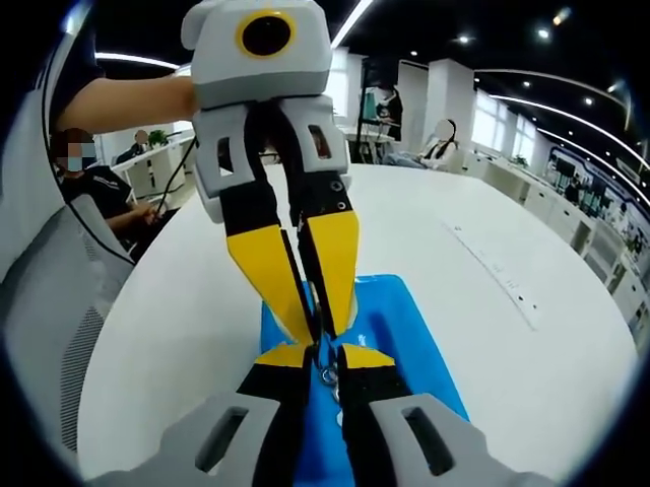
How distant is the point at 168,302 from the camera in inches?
8.02

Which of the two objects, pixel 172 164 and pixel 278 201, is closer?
pixel 278 201

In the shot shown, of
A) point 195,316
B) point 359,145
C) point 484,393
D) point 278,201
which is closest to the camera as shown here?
point 484,393

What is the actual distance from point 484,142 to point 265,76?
579.6 centimetres

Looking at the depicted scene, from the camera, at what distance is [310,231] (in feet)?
0.28

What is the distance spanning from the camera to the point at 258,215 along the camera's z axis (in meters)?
0.08

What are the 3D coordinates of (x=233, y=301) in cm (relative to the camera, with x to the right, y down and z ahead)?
(-10.5, 6.0, 22.0)

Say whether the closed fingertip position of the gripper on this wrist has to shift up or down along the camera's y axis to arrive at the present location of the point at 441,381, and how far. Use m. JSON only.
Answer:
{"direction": "down", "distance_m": 0.030}

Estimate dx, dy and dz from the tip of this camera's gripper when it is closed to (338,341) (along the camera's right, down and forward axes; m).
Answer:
(0.007, 0.025, 0.063)

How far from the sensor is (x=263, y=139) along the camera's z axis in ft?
0.39

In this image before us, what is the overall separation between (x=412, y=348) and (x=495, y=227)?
451mm

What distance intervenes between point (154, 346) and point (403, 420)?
0.773 feet

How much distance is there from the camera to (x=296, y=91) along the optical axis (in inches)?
3.98

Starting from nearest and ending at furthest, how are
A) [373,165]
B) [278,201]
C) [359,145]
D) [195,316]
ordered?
[195,316] → [278,201] → [373,165] → [359,145]

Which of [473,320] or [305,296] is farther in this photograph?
[473,320]

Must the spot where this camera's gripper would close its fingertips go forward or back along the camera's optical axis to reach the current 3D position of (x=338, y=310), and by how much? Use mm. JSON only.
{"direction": "back", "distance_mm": 46}

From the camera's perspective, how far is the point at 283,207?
42.0cm

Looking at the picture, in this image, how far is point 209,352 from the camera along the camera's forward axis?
16.5cm

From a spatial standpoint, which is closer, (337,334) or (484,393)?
(337,334)

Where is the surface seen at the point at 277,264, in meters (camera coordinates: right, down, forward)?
(-0.018, 0.006, 0.078)

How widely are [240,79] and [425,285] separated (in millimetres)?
279

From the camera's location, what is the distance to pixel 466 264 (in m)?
0.29

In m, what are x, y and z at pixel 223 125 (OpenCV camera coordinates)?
(-0.054, -0.065, 0.091)

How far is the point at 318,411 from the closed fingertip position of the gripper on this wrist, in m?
0.07

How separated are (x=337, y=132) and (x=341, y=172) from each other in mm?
27

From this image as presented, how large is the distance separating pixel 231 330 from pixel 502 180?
3.26 m

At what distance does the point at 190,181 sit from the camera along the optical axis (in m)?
3.00
